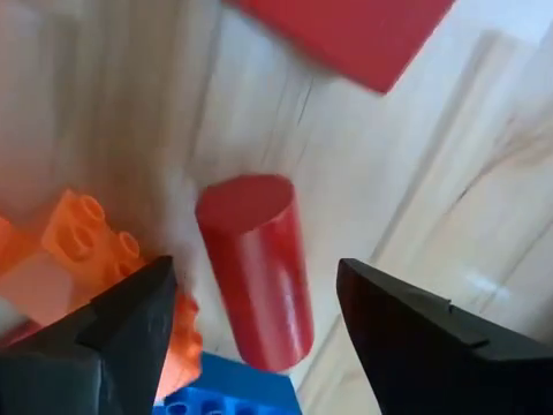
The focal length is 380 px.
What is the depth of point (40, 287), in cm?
8.9
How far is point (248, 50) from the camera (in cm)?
10.3
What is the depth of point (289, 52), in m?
0.105
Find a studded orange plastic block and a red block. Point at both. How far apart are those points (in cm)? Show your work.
Studded orange plastic block: at (68, 258), depth: about 8.7 cm
Red block: at (363, 35), depth: about 8.5 cm
Offset across the image: about 8.5 cm
Depth offset = 8.7 - 8.5 = 0.2 cm
Straight-line distance = sqrt(offset across the image^2 + depth offset^2) = sqrt(8.5^2 + 0.2^2) = 8.5 cm
